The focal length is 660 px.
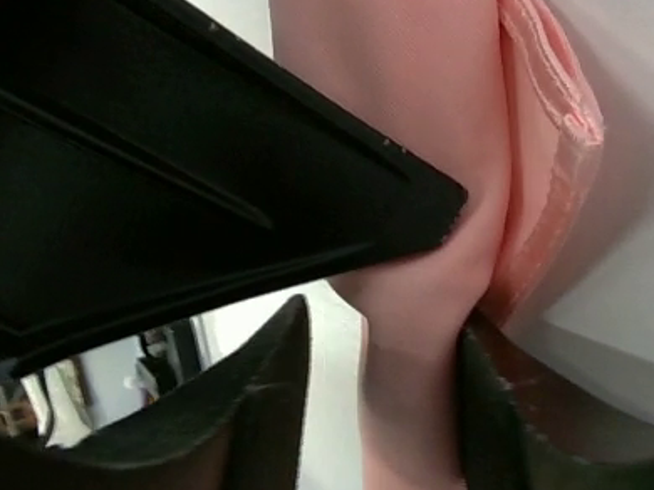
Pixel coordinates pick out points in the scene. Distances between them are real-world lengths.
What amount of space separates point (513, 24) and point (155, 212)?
0.07 meters

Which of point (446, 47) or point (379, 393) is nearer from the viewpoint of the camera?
point (446, 47)

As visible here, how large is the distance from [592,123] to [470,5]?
30 mm

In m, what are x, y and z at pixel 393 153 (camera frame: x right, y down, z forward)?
(0.012, -0.016, 0.112)

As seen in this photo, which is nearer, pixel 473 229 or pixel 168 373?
pixel 473 229

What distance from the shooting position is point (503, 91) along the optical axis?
0.382 ft

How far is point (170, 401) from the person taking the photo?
3.89 inches

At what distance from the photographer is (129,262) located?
0.356 ft

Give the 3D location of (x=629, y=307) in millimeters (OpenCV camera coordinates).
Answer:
(51, 11, 107)

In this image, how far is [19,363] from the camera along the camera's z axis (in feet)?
0.34

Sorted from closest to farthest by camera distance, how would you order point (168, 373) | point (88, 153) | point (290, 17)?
point (88, 153) < point (290, 17) < point (168, 373)

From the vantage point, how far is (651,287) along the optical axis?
10.3 centimetres

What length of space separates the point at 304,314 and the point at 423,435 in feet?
0.13

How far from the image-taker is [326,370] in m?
0.22

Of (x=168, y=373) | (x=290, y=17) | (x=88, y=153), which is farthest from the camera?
(x=168, y=373)

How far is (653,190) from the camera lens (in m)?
0.10

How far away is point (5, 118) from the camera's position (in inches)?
3.87

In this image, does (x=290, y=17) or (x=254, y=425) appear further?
(x=290, y=17)

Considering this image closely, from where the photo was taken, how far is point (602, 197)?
0.347 ft

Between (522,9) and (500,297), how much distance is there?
2.17 inches

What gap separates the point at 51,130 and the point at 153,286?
0.094 feet

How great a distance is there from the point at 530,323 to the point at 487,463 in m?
0.03

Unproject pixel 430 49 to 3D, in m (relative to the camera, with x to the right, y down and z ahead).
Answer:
(0.018, -0.035, 0.115)
